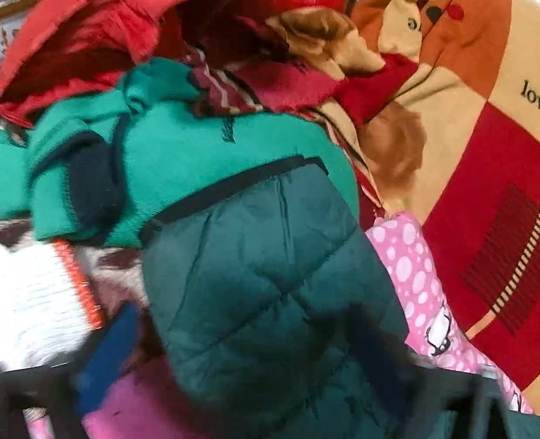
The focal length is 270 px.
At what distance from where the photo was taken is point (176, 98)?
177 mm

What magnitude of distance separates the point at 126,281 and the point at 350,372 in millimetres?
120

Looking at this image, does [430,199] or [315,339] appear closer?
[315,339]

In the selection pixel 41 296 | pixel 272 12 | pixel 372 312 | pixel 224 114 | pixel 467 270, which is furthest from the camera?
pixel 467 270

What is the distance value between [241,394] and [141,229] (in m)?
0.085

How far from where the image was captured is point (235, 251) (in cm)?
11.2

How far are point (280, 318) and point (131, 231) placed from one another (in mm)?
82

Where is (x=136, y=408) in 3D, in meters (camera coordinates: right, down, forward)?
(-0.059, 0.087, 0.090)

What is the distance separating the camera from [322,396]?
0.342 ft

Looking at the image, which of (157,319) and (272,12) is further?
(272,12)

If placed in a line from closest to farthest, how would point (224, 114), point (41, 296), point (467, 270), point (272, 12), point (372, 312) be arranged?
point (41, 296)
point (372, 312)
point (224, 114)
point (272, 12)
point (467, 270)

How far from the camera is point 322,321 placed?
11.8cm

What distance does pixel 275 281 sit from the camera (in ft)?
0.378

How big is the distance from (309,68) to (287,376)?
0.253 m

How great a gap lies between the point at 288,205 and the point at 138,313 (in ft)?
0.295

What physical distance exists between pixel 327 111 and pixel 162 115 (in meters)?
0.141

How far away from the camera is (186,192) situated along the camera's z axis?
13.9 cm

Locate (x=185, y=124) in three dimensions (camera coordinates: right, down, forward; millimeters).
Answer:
(-55, -64, 166)

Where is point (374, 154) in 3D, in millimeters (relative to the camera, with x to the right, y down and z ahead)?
(121, -76, 289)

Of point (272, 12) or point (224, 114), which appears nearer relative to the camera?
point (224, 114)

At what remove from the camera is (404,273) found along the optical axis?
0.643 feet

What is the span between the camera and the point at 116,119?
13.8cm

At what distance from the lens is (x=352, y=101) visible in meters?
0.277
